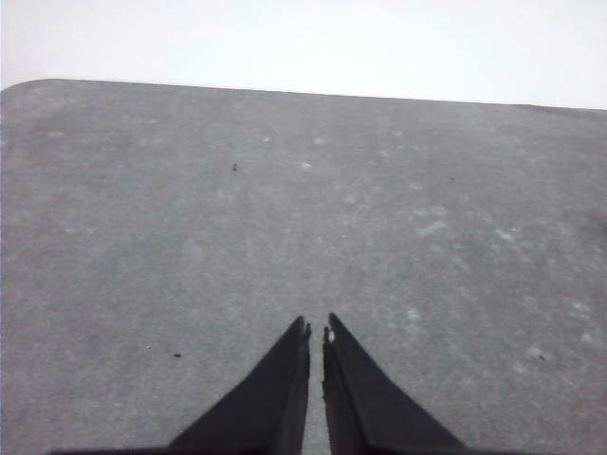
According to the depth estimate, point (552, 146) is 22.9 inches from the camera.
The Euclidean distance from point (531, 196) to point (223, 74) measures 19.0 inches.
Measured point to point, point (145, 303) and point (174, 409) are 3.3 inches apart.
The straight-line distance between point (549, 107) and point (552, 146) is 7.9 inches.
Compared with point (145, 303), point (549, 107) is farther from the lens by 17.9 inches.
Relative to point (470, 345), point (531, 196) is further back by 7.0 inches.
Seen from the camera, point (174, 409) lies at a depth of 8.7 inches.
